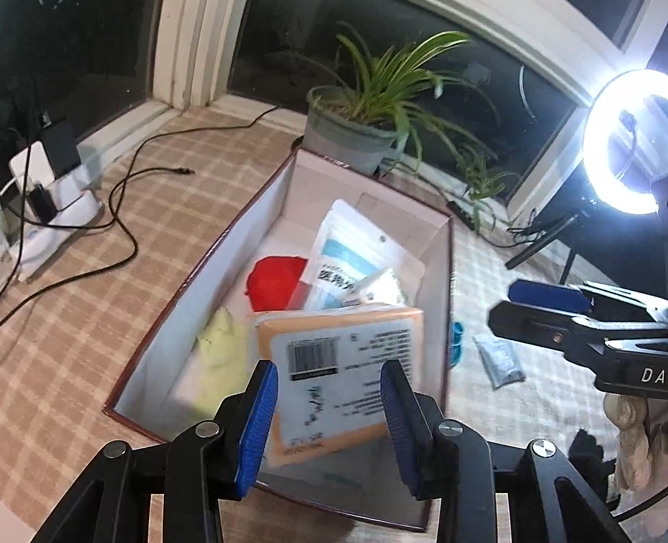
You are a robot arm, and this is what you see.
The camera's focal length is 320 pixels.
Operator: In terms of distance to the camera, which is greater: the spot at pixel (233, 455) or the spot at pixel (372, 422)?
Robot: the spot at pixel (372, 422)
Operator: In terms of distance to the camera, which is greater: the spot at pixel (150, 110) or the spot at pixel (145, 306)?
Robot: the spot at pixel (150, 110)
Operator: In terms of distance to the camera, which is greater: the spot at pixel (537, 193) or the spot at pixel (265, 287)?
Robot: the spot at pixel (537, 193)
Operator: Estimate depth: the spot at pixel (131, 252). Write numbers in words.
Robot: thirty centimetres
Operator: what's the real distance the spot at pixel (145, 306) to the spot at pixel (233, 455)
Write numbers in words.
Robot: twenty-five centimetres
Operator: Estimate, in the real 3D scene, the distance from the spot at pixel (150, 110) to the spot at pixel (537, 193). Write numbers in words.
Robot: seventy-five centimetres
